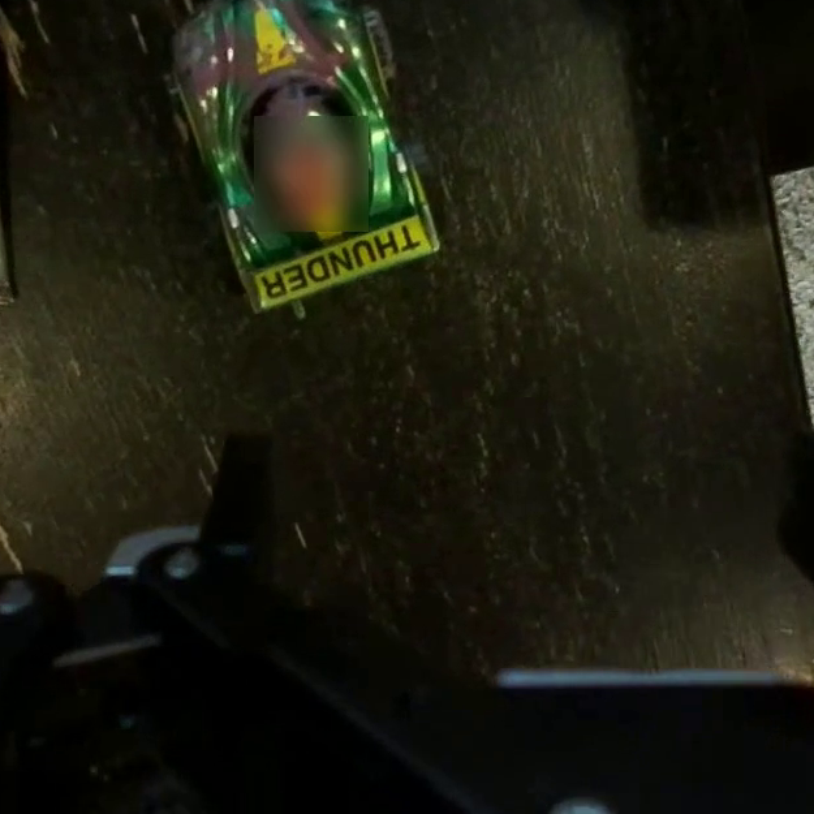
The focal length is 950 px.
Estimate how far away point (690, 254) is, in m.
0.30
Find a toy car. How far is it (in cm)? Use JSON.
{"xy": [280, 50], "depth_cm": 23.8}
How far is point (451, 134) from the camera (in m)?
0.28
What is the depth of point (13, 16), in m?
0.26
